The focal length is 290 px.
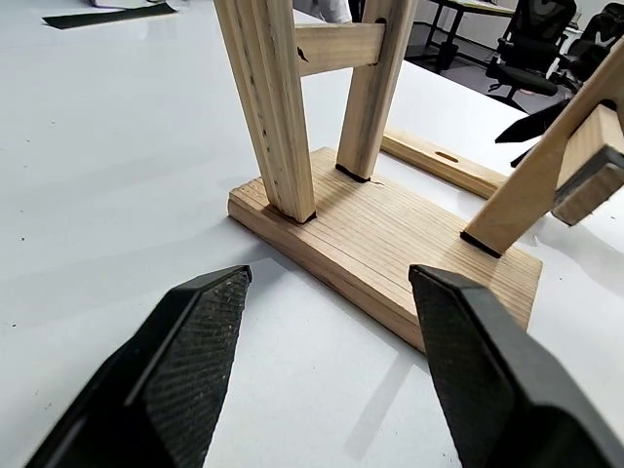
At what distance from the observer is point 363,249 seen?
220 mm

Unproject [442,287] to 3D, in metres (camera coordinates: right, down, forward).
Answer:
(0.031, 0.009, 0.076)

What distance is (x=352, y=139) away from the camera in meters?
0.266

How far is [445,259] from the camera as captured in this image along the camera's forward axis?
23.2cm

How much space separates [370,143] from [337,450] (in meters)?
0.228

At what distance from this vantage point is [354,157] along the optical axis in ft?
0.901

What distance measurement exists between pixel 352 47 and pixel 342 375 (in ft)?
0.693

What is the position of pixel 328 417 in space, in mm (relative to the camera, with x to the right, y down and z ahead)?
(4, 90, 162)

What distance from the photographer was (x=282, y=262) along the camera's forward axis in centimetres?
23.0

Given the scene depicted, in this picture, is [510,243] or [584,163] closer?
[584,163]

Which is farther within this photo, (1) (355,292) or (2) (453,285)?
(1) (355,292)

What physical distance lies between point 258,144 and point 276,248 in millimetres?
79

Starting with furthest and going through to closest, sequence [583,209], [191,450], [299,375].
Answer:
[299,375] > [583,209] > [191,450]

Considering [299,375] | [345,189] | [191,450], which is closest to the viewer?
[191,450]

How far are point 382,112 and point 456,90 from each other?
525 mm

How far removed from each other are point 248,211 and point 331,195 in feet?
0.247

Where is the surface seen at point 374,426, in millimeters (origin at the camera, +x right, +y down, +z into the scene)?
(30, 96, 163)

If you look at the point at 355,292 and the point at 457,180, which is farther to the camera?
the point at 457,180

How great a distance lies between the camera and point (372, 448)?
15.5 cm

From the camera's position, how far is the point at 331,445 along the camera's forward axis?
0.153m

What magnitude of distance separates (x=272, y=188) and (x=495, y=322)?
0.183 metres

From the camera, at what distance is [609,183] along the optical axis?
10.9 centimetres

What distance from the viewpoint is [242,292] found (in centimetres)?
9.6
